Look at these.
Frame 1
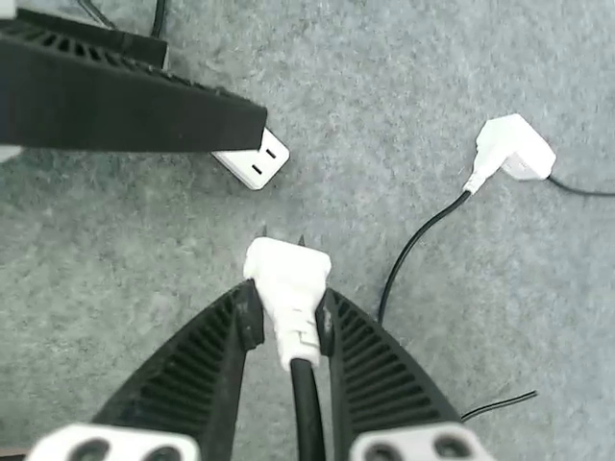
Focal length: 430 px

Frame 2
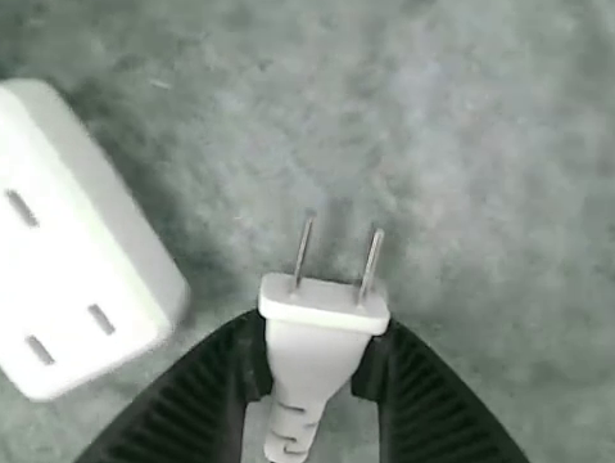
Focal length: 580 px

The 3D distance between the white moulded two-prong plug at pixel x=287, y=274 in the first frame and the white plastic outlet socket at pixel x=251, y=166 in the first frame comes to 13.7 cm.
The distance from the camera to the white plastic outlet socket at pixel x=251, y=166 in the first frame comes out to 24.2 cm.
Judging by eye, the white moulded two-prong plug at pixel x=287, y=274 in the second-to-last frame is 11.7 cm from the camera.
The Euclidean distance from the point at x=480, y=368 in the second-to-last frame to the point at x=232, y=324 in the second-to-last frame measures 27.6 cm.
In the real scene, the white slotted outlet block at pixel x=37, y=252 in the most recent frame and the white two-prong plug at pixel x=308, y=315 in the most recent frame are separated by 4.7 cm, point to point.
